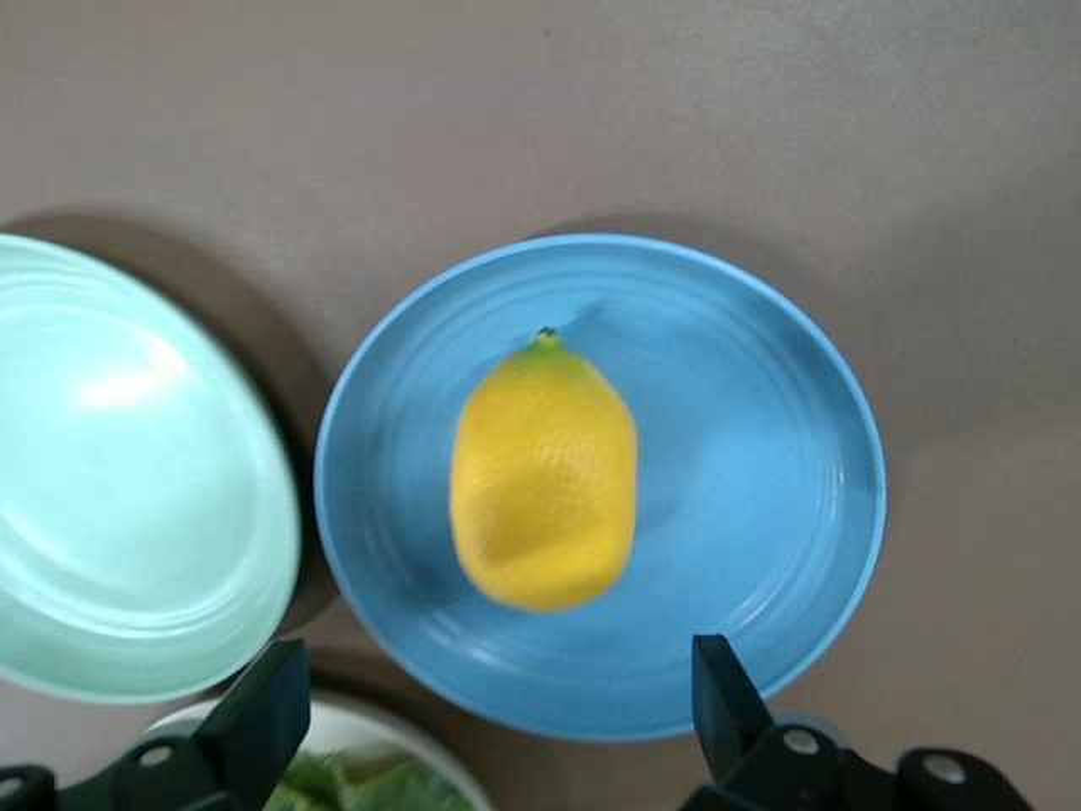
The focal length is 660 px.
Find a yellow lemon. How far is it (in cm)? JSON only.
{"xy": [544, 473], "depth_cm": 19.0}
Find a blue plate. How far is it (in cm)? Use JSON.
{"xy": [760, 440], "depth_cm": 22.6}
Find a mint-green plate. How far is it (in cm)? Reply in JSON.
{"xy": [119, 507], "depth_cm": 27.0}
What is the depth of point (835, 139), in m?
0.20
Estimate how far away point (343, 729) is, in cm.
29.3
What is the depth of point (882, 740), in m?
0.28
